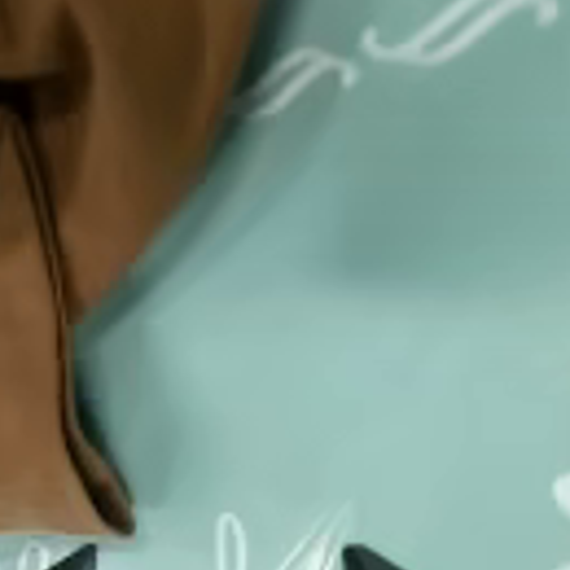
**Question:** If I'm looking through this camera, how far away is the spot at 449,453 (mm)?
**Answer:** About 221 millimeters.

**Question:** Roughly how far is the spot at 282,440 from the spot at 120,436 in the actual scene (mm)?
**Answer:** About 48 millimeters.

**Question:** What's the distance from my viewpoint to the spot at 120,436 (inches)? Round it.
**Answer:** About 10 inches.

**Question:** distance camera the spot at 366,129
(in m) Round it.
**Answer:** About 0.20 meters.

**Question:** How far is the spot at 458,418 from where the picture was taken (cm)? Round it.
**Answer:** About 22 centimeters.

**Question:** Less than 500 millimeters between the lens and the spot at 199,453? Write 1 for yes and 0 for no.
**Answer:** 1

